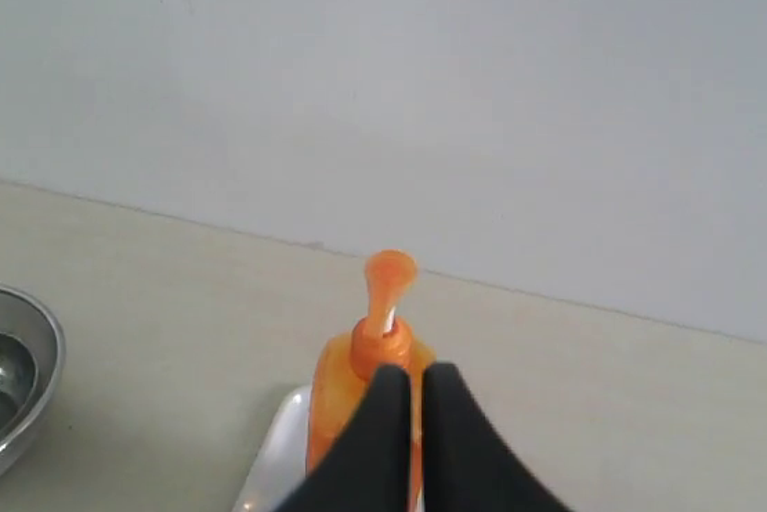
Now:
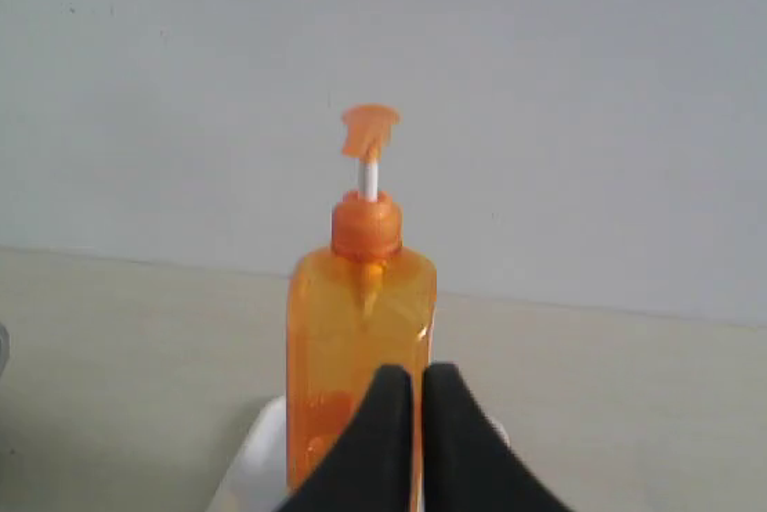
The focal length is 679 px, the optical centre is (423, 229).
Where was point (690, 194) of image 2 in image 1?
[692, 218]
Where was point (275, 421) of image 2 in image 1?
[295, 415]
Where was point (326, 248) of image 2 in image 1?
[346, 356]
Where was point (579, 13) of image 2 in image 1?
[608, 47]
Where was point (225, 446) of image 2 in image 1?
[252, 432]
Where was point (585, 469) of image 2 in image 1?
[556, 478]
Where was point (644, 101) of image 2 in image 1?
[660, 134]
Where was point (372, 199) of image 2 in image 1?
[387, 330]
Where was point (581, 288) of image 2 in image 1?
[578, 283]
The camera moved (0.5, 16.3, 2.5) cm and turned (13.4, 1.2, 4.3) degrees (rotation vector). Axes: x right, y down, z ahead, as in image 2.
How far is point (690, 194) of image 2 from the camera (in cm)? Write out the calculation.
Match in image 1: (692, 218)
Lens distortion: small
Corrected for the turn = (692, 218) rotated by (-13.4, -1.2, -4.3) degrees = (685, 358)
Shift in y = 358 - 194 = 164 px
Pixels from centre = 358 - 229 = 129 px
Depth = (focal length * move down - pixels from centre * move ahead) / shift = (679 * 16.3 - 129 * 2.5) / 164 = (11067.7 - 322.5) / 164 = 10745.2 / 164 = 65.5 cm
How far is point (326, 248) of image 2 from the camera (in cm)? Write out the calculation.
Match in image 1: (346, 356)
Lens distortion: small
Corrected for the turn = (346, 356) rotated by (-13.4, -1.2, -4.3) degrees = (342, 538)
Shift in y = 538 - 248 = 290 px
Pixels from centre = 538 - 229 = 309 px
Depth = (focal length * move down - pixels from centre * move ahead) / shift = (679 * 16.3 - 309 * 2.5) / 290 = (11067.7 - 772.5) / 290 = 10295.2 / 290 = 35.5 cm
